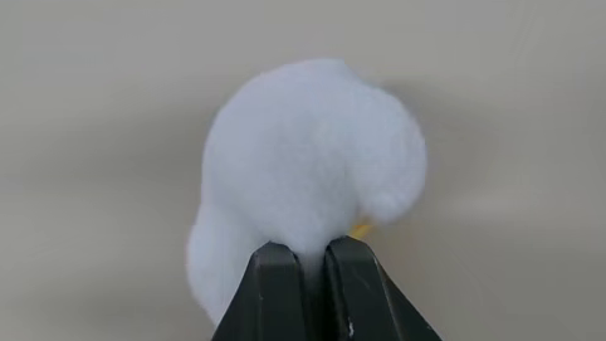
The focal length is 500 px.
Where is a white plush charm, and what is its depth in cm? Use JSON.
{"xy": [316, 154], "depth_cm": 9.0}
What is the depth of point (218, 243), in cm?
9.9
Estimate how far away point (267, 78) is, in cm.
9.9
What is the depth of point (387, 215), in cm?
9.4
